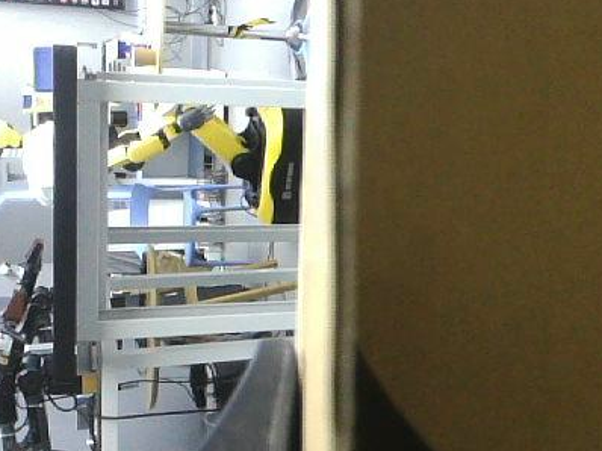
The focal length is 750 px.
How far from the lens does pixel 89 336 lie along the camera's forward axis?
1861mm

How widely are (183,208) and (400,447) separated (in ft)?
17.20

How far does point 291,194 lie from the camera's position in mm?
3373

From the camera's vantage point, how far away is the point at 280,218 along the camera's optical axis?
343.9 cm

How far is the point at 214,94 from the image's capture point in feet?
6.22

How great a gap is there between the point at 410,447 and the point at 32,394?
2.09 metres

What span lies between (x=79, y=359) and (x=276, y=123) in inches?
66.94

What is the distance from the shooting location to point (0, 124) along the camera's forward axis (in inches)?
133.62

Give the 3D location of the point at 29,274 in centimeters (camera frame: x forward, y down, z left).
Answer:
(240.4, 15.6, 86.5)

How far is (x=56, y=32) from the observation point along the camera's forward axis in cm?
534.0

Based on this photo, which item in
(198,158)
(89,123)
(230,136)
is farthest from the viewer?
(198,158)

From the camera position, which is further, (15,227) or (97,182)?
(15,227)

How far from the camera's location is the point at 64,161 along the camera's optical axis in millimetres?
1712

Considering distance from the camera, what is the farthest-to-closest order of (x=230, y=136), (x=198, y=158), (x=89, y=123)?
(x=198, y=158)
(x=230, y=136)
(x=89, y=123)

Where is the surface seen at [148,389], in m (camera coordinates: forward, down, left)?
(2.506, 0.543, 0.503)

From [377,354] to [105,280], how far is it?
1858 millimetres

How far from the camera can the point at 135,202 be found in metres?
5.15

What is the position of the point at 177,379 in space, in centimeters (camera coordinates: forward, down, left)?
(261.0, 53.0, 42.5)

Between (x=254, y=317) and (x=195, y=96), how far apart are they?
580 mm

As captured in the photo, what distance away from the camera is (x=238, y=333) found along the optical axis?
2.08 metres

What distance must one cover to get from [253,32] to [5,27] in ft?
7.41
